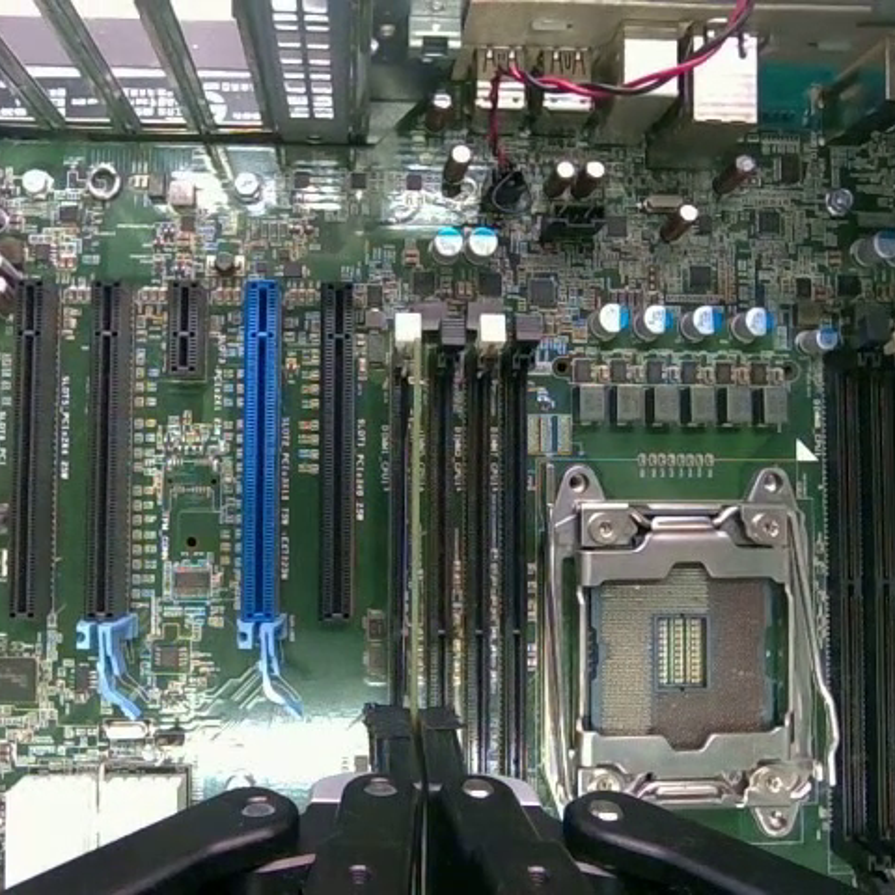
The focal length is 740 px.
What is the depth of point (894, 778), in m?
0.204
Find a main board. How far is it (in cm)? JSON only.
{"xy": [293, 396], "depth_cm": 20.4}
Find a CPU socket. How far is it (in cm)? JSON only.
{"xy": [687, 698], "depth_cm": 20.2}
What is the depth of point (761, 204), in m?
0.212
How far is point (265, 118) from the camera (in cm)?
19.5
